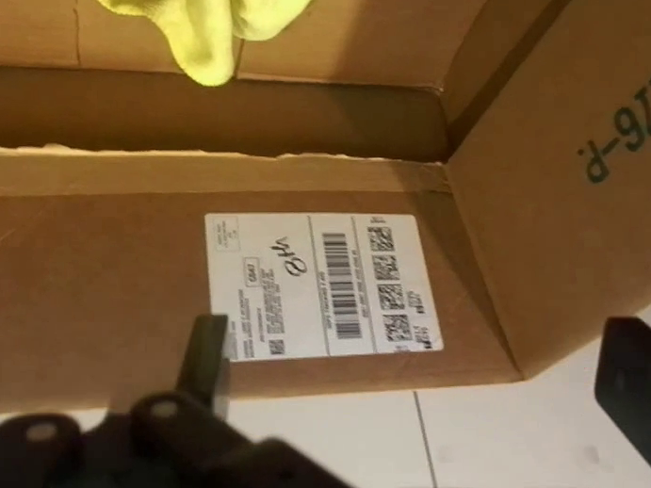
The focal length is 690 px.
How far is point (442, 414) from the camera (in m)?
0.749
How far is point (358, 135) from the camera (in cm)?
48.3
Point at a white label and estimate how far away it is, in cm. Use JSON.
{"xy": [317, 275], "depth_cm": 41.4}
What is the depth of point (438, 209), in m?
0.454
